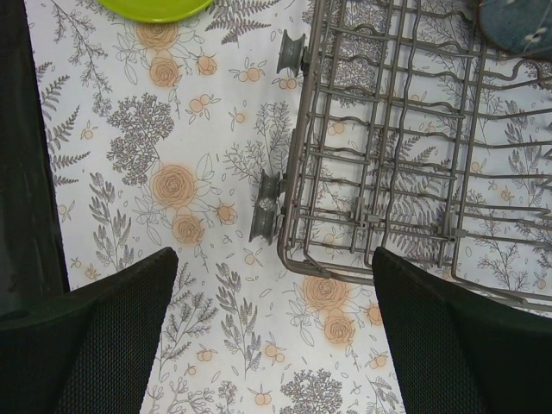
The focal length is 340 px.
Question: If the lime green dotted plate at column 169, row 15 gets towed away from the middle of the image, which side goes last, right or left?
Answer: right

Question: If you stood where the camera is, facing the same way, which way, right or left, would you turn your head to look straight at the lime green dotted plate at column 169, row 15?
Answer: left

